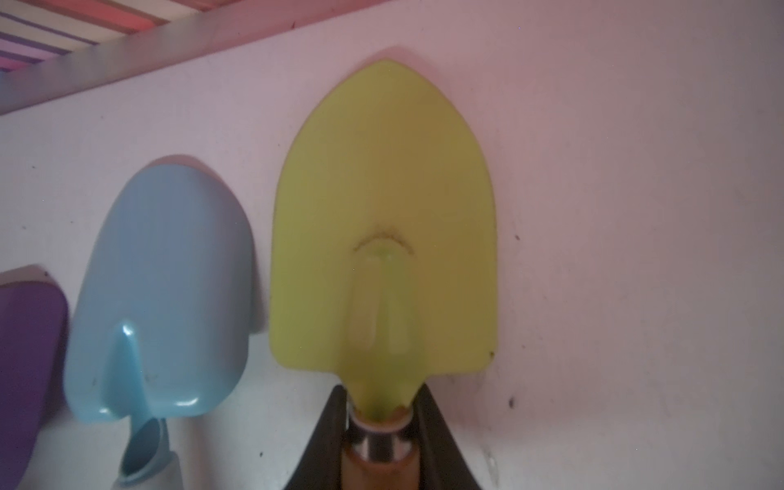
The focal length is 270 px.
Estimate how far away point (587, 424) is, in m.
0.089
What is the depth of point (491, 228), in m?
0.086
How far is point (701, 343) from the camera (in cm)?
8.6
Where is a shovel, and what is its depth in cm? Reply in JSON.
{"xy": [156, 354], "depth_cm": 8.7}
